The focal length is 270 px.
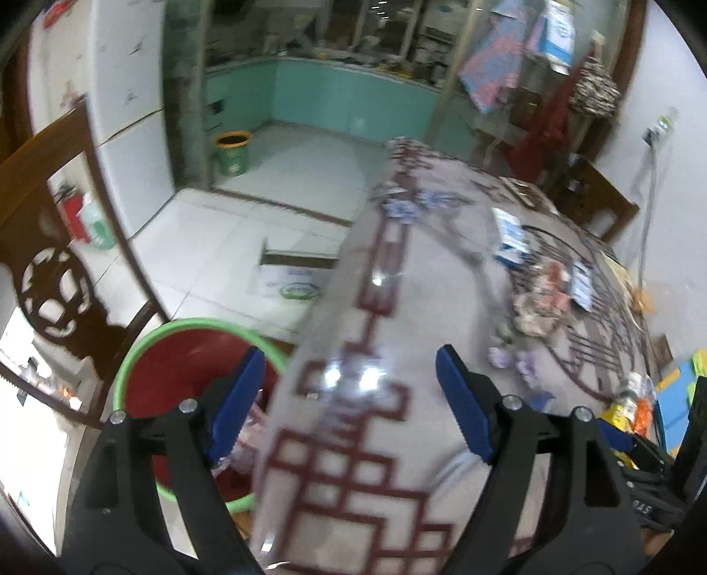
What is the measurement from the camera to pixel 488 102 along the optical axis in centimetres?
79.6

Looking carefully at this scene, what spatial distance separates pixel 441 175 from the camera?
56.5 centimetres

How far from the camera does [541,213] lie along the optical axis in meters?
0.607

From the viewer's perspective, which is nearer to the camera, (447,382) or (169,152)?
(447,382)

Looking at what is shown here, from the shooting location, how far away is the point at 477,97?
0.806 metres

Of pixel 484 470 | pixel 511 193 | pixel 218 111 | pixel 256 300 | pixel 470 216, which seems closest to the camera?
pixel 484 470

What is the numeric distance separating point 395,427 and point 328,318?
13.1 centimetres

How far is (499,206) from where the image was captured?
0.543 metres

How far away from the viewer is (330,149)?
220.3 centimetres

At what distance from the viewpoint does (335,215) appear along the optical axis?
1.593 m

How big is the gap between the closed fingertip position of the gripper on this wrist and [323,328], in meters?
0.151

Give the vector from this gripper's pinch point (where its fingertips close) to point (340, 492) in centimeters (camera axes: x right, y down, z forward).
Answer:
(-0.9, 13.5, 3.5)

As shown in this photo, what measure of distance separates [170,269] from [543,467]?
4.779ft

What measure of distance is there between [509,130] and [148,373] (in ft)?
4.541

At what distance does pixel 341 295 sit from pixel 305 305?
869 millimetres

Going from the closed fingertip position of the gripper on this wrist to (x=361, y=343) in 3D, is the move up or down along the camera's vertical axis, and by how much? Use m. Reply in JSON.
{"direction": "down", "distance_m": 0.030}

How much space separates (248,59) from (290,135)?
2.898ft

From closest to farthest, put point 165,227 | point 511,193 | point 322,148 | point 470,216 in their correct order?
1. point 470,216
2. point 511,193
3. point 165,227
4. point 322,148

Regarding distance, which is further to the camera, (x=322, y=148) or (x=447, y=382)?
(x=322, y=148)

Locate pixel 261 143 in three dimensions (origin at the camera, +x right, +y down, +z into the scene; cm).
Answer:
(-80.1, -118.4, 210.0)

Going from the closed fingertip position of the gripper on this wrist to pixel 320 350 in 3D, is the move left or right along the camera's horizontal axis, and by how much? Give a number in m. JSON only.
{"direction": "left", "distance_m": 0.030}

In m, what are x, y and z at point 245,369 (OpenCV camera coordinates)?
(-0.041, 0.035, 0.094)

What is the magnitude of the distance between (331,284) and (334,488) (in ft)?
0.737

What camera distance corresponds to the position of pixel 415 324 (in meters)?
0.290

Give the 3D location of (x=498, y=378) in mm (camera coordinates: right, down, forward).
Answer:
(167, 115, 263)

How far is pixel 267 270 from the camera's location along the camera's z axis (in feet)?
3.335

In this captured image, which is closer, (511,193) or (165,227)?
(511,193)
